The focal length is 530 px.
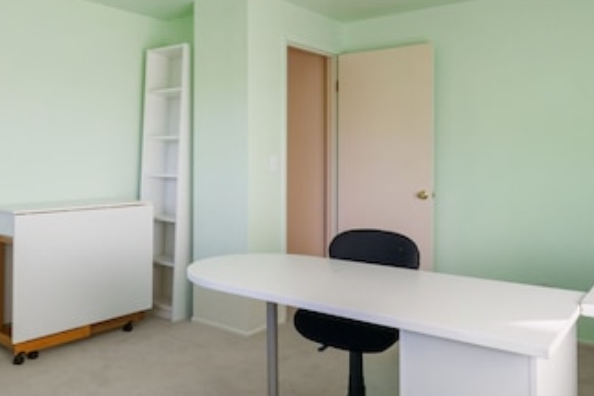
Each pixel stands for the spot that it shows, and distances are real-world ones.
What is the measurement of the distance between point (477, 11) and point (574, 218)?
153 centimetres

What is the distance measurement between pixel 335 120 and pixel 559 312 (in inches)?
114

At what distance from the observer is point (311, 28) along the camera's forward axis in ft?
13.4

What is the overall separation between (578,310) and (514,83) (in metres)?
2.42

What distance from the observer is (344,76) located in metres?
4.36

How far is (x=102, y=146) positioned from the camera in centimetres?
377

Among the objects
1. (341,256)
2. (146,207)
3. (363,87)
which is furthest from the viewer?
(363,87)

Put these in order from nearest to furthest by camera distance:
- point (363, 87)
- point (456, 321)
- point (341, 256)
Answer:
point (456, 321) → point (341, 256) → point (363, 87)

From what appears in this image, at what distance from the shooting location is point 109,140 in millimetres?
3820

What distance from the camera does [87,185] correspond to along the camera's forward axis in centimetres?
370

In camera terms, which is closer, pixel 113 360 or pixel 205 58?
pixel 113 360

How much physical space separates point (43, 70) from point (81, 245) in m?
1.21

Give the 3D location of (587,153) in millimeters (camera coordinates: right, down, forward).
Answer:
(1782, -295, 3645)

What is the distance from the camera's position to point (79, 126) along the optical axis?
11.8ft

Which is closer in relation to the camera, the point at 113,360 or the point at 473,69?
the point at 113,360

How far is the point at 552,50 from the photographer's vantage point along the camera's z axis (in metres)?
3.69

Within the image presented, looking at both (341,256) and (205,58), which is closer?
(341,256)

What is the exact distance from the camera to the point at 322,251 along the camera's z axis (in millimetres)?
4649

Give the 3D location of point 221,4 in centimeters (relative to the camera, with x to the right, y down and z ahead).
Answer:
(-53, -134, 356)

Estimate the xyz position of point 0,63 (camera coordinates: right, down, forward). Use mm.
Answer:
(-1870, -846, 3075)

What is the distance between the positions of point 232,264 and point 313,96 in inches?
102

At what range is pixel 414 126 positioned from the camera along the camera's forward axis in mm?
4092

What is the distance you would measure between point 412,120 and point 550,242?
1.20 meters
